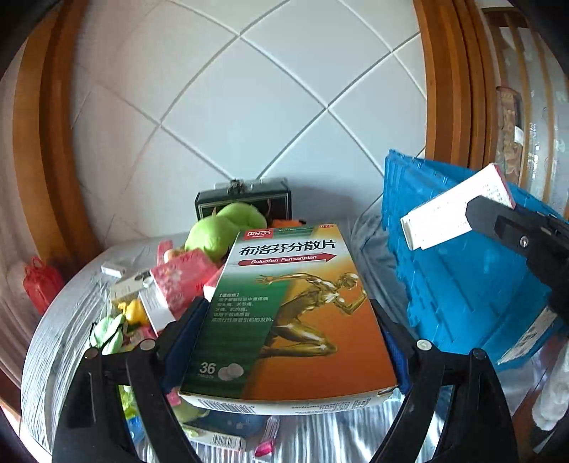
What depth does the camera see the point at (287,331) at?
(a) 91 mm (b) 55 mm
(a)
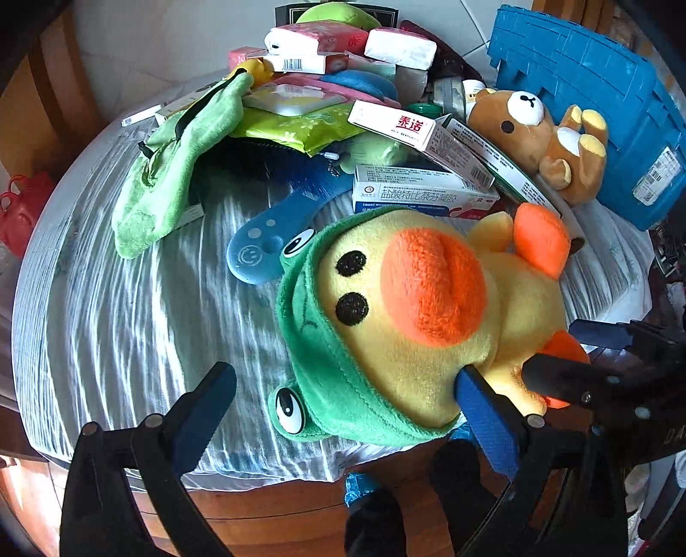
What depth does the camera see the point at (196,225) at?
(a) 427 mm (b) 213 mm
(b)
